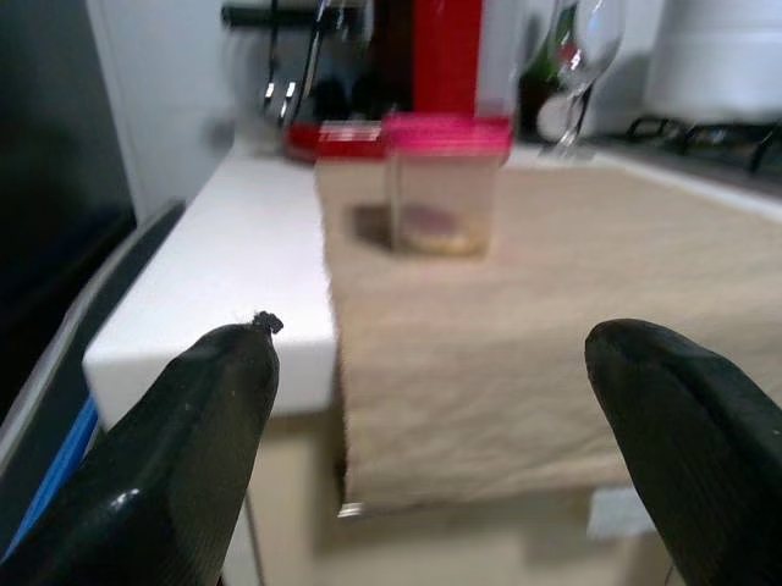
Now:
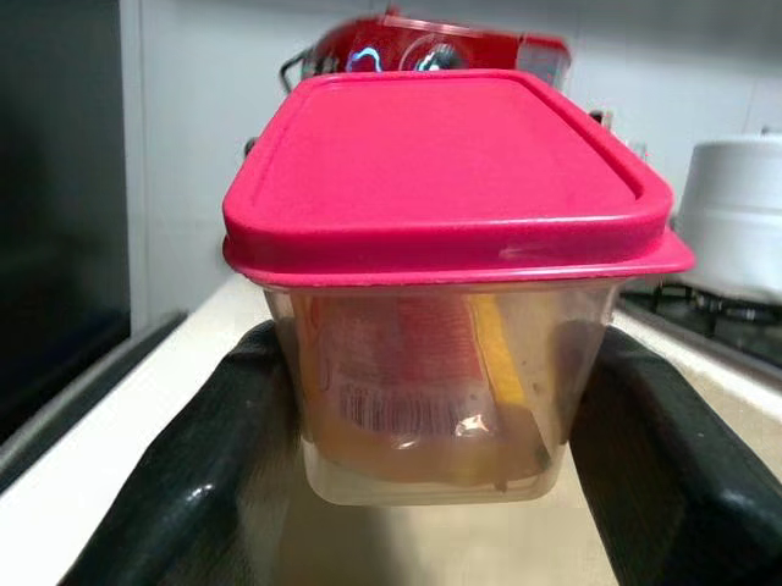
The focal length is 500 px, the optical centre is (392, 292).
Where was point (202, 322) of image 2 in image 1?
[216, 193]
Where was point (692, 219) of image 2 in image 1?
[667, 48]
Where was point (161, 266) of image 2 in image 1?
[151, 158]
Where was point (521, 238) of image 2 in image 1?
out of view
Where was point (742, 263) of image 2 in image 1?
[715, 86]
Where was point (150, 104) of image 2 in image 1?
out of view
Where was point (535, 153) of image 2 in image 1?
out of view
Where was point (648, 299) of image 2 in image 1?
[626, 137]
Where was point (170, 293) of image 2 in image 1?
[165, 184]
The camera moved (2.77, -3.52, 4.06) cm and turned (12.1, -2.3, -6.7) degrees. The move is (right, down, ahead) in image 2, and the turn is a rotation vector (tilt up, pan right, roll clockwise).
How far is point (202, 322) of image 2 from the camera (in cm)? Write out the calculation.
In image 1: (216, 193)
Lens distortion: small
Without the rotation = (216, 193) rotated by (-12.1, 2.3, 6.7) degrees = (248, 282)
Shift in x = 248 - 202 = 46 px
Pixels from centre = 248 - 392 = -144 px
Depth = (focal length · move right - pixels from centre · move ahead) / shift = (500 · 2.77 - (-144) · 4.06) / 46 = (1385 - (-584.64)) / 46 = 1969.64 / 46 = 42.8 cm
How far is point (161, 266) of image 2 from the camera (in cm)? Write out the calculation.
In image 1: (151, 158)
Lens distortion: small
Without the rotation = (151, 158) rotated by (-12.1, 2.3, 6.7) degrees = (194, 243)
Shift in x = 194 - 161 = 33 px
Pixels from centre = 194 - 392 = -198 px
Depth = (focal length · move right - pixels from centre · move ahead) / shift = (500 · 2.77 - (-198) · 4.06) / 33 = (1385 - (-803.88)) / 33 = 2188.88 / 33 = 66.3 cm
